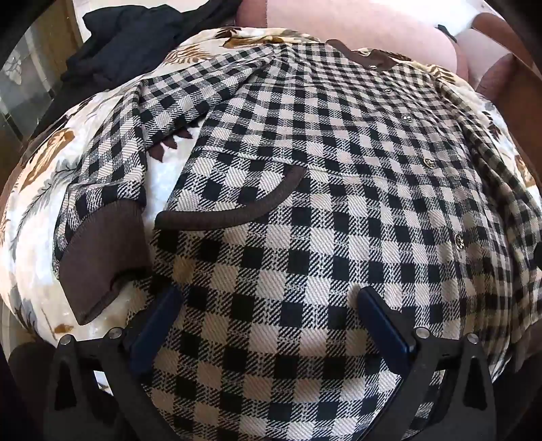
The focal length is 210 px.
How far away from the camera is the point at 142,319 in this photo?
70mm

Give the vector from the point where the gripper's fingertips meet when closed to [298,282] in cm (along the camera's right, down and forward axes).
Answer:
(1.6, -0.5, -2.2)

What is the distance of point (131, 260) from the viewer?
0.102 m

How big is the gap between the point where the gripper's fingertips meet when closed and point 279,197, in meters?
0.054

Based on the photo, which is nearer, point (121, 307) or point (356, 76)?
point (121, 307)

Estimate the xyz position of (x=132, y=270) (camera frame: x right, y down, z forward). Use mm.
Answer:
(-83, 27, 104)

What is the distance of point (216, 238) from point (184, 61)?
0.403 m

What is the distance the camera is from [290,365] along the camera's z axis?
9.1 cm

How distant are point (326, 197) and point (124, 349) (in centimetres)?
13.8

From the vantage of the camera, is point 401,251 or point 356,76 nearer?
point 401,251

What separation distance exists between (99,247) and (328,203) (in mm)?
146

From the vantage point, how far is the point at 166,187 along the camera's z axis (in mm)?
156

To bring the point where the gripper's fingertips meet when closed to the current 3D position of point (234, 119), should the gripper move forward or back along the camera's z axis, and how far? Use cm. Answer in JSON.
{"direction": "forward", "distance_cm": 4.3}

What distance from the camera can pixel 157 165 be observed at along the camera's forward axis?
0.534 feet

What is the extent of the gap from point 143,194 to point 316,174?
119mm

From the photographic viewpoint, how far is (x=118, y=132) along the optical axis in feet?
0.409

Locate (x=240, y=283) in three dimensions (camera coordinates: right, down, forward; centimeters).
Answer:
(-1.6, 3.1, 10.9)

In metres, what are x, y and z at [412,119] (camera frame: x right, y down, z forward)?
(0.183, -0.137, 0.194)

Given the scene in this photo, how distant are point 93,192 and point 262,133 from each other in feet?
0.458

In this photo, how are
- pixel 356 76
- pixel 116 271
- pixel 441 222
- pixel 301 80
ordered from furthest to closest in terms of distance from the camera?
pixel 356 76 → pixel 301 80 → pixel 441 222 → pixel 116 271

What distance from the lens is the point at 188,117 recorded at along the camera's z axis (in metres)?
0.174

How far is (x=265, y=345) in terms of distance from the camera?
95 mm

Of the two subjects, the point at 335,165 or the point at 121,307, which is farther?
the point at 335,165

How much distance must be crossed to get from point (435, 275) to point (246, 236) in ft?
0.437

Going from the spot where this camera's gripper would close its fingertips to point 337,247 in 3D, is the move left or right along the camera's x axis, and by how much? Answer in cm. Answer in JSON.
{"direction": "right", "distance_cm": 4.0}

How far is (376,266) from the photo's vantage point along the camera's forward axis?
0.113 metres

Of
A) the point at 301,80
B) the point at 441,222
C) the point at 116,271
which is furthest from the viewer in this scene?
the point at 301,80
